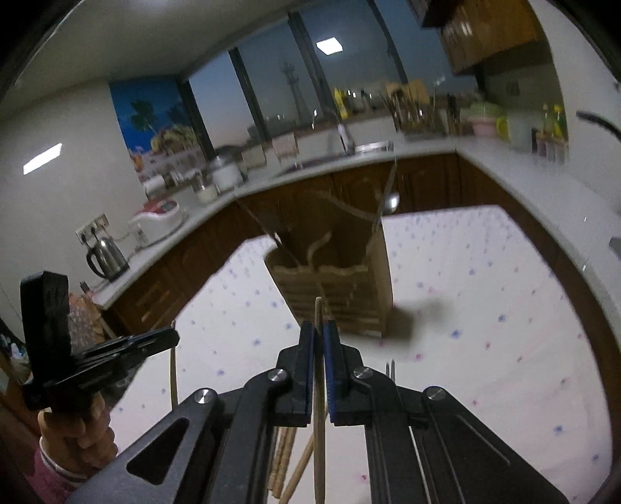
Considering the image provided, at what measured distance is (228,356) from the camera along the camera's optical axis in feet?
1.21

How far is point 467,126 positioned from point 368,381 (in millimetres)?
1760

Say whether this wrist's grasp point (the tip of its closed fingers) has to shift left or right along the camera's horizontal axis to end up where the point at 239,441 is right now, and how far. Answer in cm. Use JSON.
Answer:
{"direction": "left", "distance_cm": 2.1}

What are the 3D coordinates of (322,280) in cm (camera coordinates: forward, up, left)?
(29.2, -1.8, -0.9)

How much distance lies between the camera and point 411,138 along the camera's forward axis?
1365mm

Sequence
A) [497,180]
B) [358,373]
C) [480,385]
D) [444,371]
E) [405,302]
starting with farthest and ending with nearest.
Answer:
[497,180] > [405,302] > [444,371] > [480,385] > [358,373]

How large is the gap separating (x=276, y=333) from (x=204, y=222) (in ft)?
3.86

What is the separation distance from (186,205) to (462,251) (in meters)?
1.99

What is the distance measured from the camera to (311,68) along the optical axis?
147.4 cm

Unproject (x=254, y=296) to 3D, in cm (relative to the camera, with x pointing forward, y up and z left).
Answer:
(49.9, -6.5, 13.2)

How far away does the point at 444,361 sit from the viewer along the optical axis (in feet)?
0.80

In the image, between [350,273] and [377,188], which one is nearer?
[350,273]

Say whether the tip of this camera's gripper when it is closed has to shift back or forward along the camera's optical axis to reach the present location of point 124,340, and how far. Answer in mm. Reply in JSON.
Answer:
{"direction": "forward", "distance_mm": 27}

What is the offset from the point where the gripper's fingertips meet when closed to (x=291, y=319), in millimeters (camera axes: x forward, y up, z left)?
(274, -55, 42)

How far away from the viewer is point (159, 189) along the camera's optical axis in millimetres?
1524

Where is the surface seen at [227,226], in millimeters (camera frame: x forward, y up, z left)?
(1507, 261, 589)

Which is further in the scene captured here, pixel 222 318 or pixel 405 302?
pixel 222 318

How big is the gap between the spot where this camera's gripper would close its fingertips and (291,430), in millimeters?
187

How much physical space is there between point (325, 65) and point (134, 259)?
1.99 metres

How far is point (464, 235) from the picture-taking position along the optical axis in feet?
1.43

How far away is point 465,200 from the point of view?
1052mm

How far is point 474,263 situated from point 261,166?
1962mm

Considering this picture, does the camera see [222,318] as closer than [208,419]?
No

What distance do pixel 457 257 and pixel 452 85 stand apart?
1.75 m

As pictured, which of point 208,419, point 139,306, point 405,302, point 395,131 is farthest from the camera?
point 395,131

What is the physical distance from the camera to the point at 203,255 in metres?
1.31

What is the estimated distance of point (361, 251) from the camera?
1.027ft
